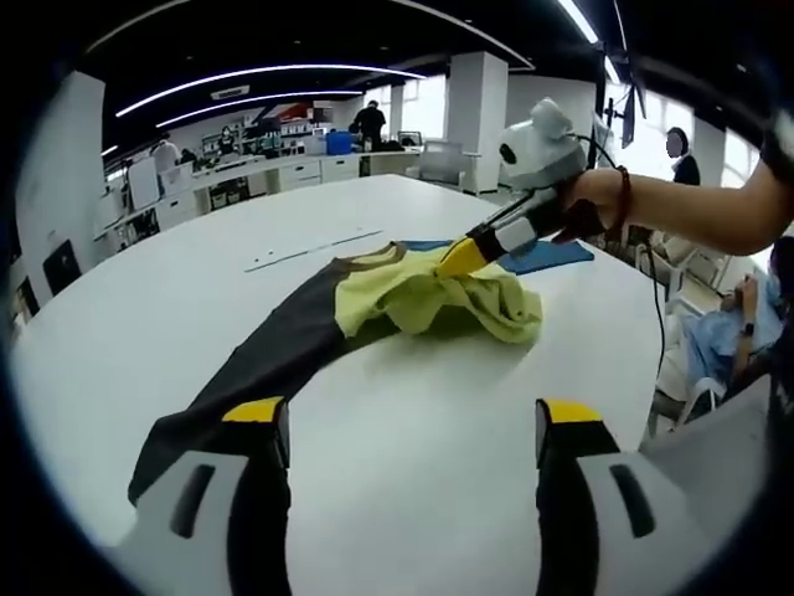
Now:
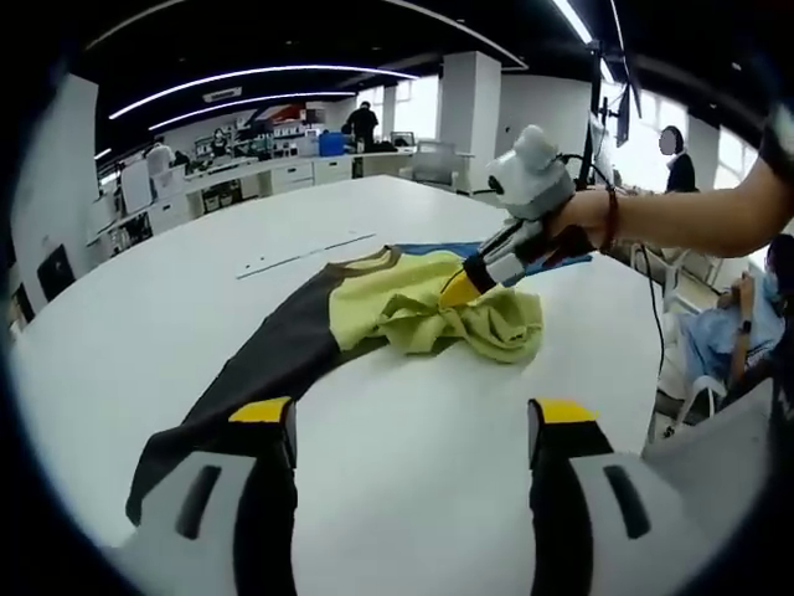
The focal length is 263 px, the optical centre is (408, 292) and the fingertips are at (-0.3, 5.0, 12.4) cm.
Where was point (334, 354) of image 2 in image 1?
[338, 342]
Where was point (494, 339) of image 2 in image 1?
[502, 317]
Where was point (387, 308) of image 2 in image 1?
[391, 293]
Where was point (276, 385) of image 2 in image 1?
[282, 370]
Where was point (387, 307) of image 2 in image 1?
[391, 292]
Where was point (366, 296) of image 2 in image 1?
[372, 288]
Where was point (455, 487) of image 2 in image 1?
[458, 475]
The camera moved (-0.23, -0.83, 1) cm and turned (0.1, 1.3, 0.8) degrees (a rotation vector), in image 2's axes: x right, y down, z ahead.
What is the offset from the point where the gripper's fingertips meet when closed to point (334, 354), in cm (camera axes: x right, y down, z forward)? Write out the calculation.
Match in image 1: (338, 342)
Lens distortion: small
Without the rotation = (338, 342) rotated by (-0.1, -1.3, -0.8) degrees = (332, 344)
Shift in y = 344 - 354 = -10 px
Pixels from centre = 344 - 292 = 52 px
Depth = (focal length * move down - pixels from centre * move ahead) / shift = (263 * (-0.83) - 52 * 1) / (-10) = (-218.29 - 52) / (-10) = -270.29 / (-10) = 27.0 cm
Right of the camera ≈ -8.1 cm
Down from the camera ≈ 6.6 cm
From the fingertips = (right, down, depth) - fingertips = (-8.1, 6.6, 27.0) - (-0.3, 5.0, 12.4) = (-7.8, 1.6, 14.6) cm
Between the fingers? no
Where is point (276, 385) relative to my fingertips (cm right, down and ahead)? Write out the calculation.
Match in image 1: (282, 370)
Lens distortion: too large to triangulate
Depth by eye ≈ 21.9 cm
Right of the camera ≈ -12.9 cm
Down from the camera ≈ 9.0 cm
From the fingertips = (right, down, depth) - fingertips = (-12.9, 9.0, 21.9) - (-0.3, 5.0, 12.4) = (-12.6, 4.0, 9.5) cm
Between the fingers? no
